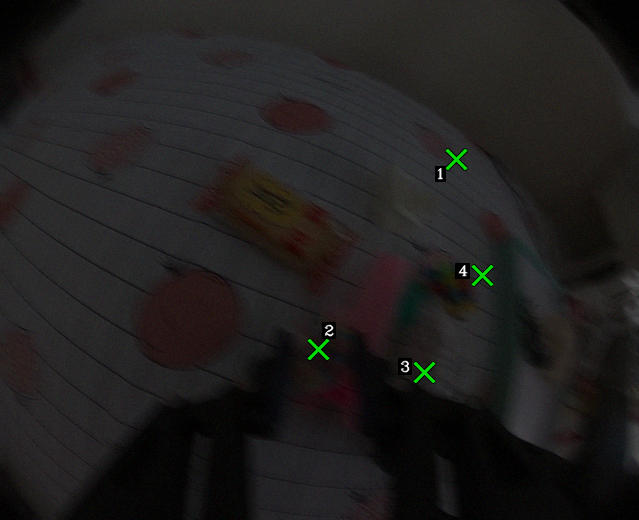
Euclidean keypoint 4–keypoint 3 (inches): 6.8
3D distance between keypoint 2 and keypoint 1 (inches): 13.2
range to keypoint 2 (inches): 4.4
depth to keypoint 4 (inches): 8.9
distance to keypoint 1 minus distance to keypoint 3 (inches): 6.7
